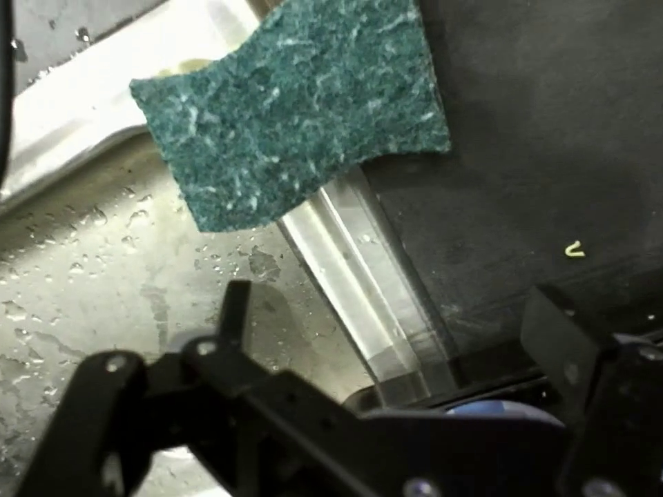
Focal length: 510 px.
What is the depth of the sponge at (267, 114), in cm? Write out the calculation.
Real span ≈ 10.7 cm
Endpoints: (162, 157), (430, 50)
Span in pixels = √((430 - 162)² + (157 - 50)²) = 289 px
Depth = focal length · real span / span in pixels = 510 · 10.7 / 289 = 18.9 cm
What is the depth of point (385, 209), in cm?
24.1
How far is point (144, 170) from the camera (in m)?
0.38
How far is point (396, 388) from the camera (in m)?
0.23
